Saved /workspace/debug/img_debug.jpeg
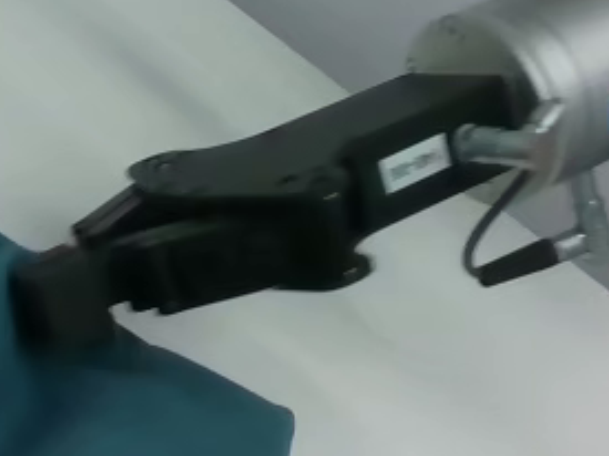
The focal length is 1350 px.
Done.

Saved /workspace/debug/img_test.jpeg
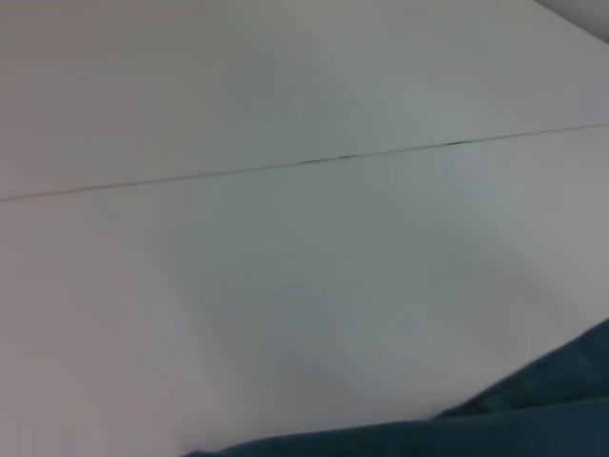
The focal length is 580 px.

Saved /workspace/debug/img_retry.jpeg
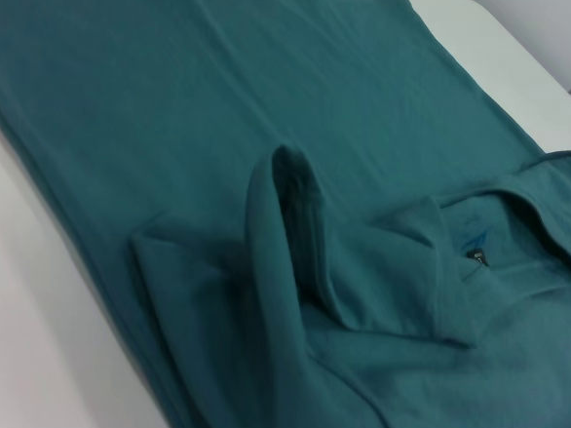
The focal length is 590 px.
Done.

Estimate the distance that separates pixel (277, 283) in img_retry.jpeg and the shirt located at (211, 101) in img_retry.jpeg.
7.0 inches
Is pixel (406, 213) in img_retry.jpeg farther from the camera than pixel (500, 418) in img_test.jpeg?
yes
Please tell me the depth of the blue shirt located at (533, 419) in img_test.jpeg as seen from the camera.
10.1 inches
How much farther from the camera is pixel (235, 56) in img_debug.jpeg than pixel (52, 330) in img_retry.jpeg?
17.3 inches
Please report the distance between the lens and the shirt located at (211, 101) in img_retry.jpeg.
14.2 inches
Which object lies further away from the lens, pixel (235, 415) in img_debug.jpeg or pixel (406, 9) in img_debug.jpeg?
pixel (406, 9) in img_debug.jpeg
